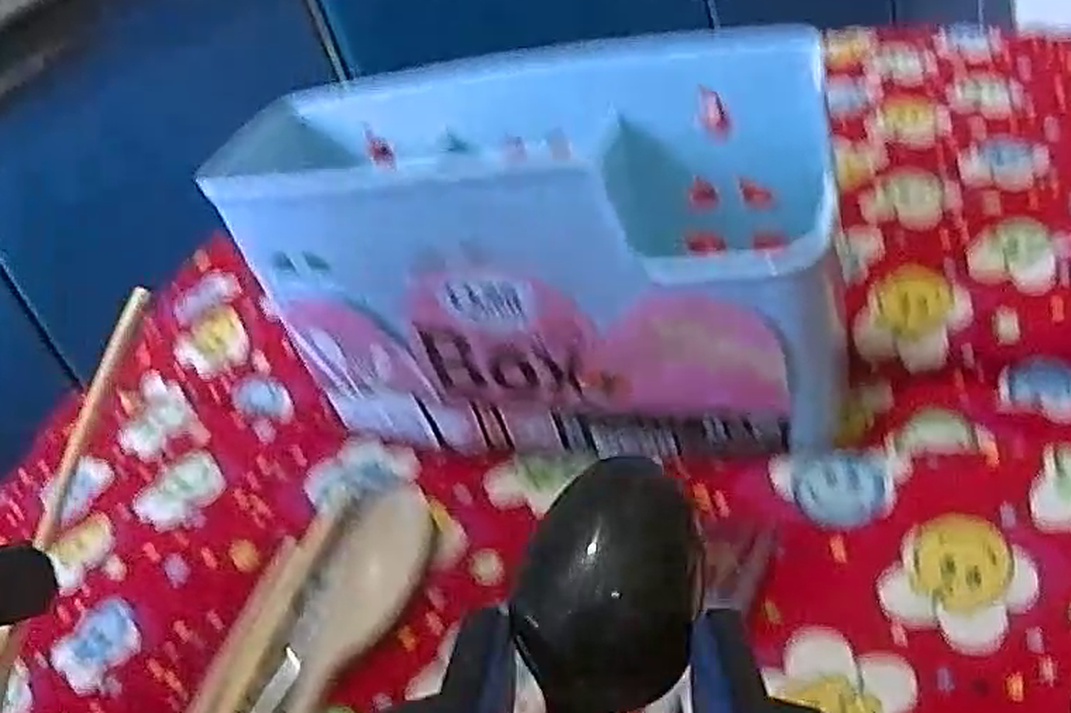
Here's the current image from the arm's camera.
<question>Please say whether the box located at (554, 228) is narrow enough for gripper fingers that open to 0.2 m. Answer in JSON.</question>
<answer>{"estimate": true}</answer>
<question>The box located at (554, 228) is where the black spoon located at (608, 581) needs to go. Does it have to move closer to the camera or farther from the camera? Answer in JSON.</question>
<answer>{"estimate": "farther"}</answer>
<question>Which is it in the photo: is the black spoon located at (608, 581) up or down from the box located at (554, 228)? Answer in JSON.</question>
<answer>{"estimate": "down"}</answer>
